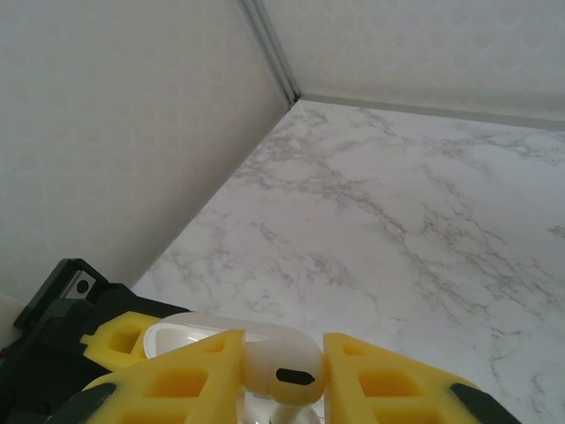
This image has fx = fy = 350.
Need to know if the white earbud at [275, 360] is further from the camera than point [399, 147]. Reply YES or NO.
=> NO
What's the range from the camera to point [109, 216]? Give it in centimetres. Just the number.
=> 64.9
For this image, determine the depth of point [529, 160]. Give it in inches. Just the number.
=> 19.1
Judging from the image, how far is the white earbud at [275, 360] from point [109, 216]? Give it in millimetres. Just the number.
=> 657
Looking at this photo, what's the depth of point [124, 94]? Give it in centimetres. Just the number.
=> 60.1
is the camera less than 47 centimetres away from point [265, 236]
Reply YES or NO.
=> NO
